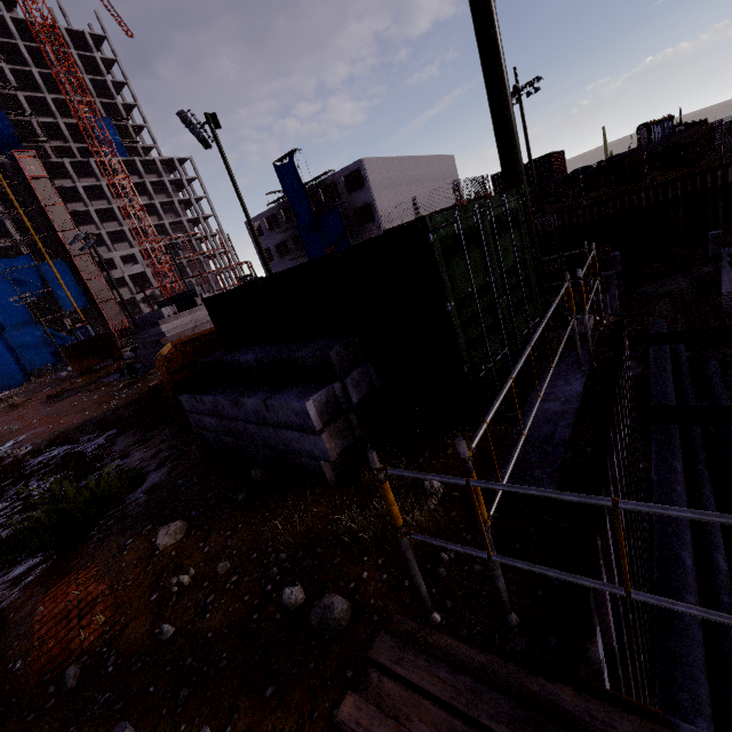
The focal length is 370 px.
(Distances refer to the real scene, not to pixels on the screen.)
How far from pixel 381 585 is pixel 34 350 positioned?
7382 centimetres

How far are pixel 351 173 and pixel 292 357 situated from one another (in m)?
50.1

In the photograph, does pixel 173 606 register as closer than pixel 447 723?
No

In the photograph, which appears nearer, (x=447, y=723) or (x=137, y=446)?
(x=447, y=723)

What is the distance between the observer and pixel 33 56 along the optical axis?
65.4m

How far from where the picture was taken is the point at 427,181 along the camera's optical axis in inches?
2143

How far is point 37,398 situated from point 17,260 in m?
44.9

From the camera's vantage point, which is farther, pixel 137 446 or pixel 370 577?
pixel 137 446

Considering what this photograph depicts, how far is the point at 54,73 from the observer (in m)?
54.7

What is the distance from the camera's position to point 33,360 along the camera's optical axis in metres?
56.0

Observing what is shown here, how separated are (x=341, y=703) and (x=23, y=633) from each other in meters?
3.86

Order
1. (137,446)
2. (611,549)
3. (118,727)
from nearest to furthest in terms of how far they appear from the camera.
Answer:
1. (118,727)
2. (611,549)
3. (137,446)

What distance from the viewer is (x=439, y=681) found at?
220 centimetres

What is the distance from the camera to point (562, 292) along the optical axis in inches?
173

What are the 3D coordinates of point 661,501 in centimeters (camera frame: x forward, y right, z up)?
(929, 750, -344)

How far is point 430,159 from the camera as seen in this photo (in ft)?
183

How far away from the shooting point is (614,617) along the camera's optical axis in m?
3.55

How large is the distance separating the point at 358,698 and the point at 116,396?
17706 mm

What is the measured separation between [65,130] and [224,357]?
88.7m

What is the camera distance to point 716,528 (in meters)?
8.96

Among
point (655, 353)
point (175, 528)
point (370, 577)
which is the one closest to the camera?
point (370, 577)

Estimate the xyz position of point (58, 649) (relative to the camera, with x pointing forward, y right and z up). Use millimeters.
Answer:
(3447, -2892, -2666)

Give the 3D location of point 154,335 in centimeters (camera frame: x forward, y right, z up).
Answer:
(1945, -1122, 161)
